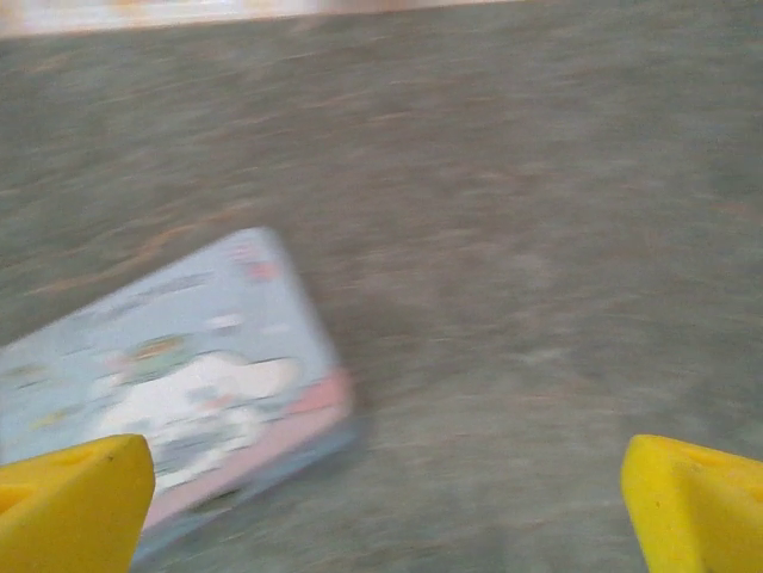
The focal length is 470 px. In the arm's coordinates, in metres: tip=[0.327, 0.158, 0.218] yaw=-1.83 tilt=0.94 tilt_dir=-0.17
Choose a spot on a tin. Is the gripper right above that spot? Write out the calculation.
Tin: pixel (167, 382)
Going straight down, the gripper lands at: (428, 502)
Gap right in the image ≈ -0.130 m
Gap up in the image ≈ 0.053 m
Image right, in the arm's axes = (cos(yaw), sin(yaw)) = (cos(-1.83), sin(-1.83)) = (-0.256, -0.967)
Image up, in the arm's axes = (-sin(yaw), cos(yaw)) = (0.967, -0.256)
Move = gap right × image right + gap up × image up = -0.130 × (-0.256, -0.967) + 0.053 × (0.967, -0.256) = (0.085, 0.112) m
New position = tip + move = (0.327, 0.158) + (0.085, 0.112) = (0.412, 0.270) m
Length of the move = √(0.085² + 0.112²) = 0.141 m
Lined up (within 0.02 m)? 0.141 ≥ 0.02, so no
